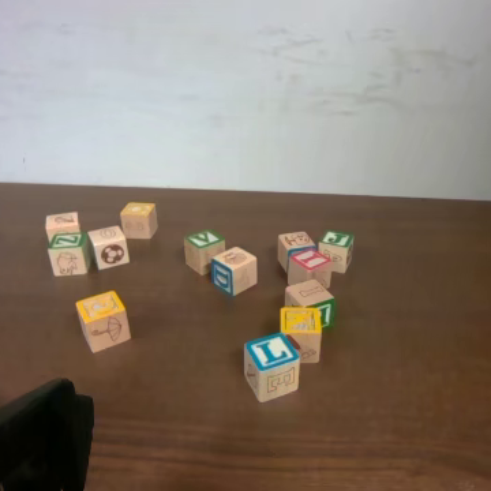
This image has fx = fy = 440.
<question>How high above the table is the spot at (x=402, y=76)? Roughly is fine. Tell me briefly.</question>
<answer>The spot at (x=402, y=76) is 162 millimeters above the table.</answer>
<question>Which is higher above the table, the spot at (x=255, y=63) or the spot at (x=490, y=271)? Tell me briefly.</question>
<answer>The one that's higher is the spot at (x=255, y=63).</answer>
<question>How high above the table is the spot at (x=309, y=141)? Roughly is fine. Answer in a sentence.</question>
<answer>Relative to the table, the height of the spot at (x=309, y=141) is 75 millimeters.</answer>
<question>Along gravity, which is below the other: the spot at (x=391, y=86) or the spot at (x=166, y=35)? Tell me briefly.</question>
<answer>The one that's lower is the spot at (x=391, y=86).</answer>
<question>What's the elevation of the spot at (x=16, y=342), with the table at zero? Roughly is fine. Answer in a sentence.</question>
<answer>Relative to the table, the height of the spot at (x=16, y=342) is 0 millimeters.</answer>
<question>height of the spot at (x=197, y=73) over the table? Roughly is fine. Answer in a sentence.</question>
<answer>Relative to the table, the height of the spot at (x=197, y=73) is 155 millimeters.</answer>
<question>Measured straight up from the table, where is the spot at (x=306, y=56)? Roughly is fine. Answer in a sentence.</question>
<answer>Relative to the table, the height of the spot at (x=306, y=56) is 180 millimeters.</answer>
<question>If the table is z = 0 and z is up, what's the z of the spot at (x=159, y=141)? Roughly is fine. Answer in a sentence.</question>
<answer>Relative to the table, the height of the spot at (x=159, y=141) is 66 millimeters.</answer>
